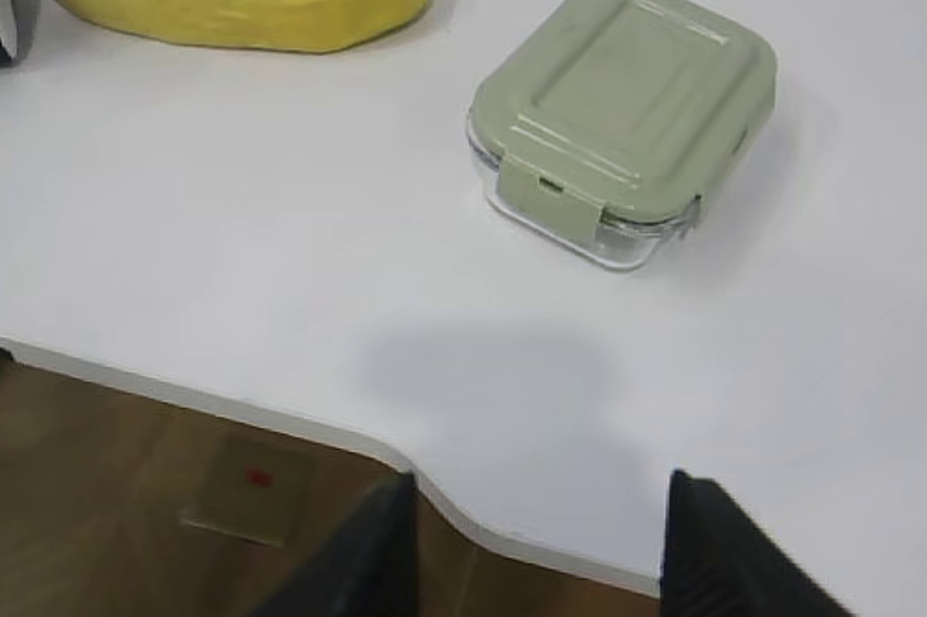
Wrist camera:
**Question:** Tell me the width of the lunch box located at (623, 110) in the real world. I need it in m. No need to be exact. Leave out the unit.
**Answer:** 0.11

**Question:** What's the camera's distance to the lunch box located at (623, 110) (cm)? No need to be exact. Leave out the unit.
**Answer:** 38

